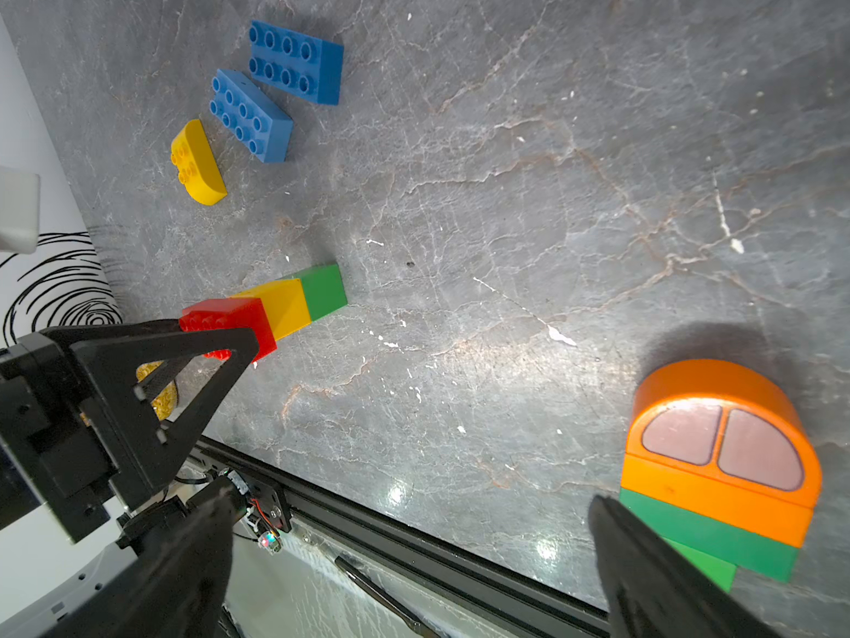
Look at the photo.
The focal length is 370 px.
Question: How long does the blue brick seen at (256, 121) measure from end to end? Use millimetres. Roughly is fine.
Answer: It's 71 millimeters long.

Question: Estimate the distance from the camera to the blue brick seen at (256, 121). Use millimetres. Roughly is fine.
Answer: I'd say 259 millimeters.

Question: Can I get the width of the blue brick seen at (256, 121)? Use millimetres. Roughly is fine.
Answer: Approximately 35 millimeters.

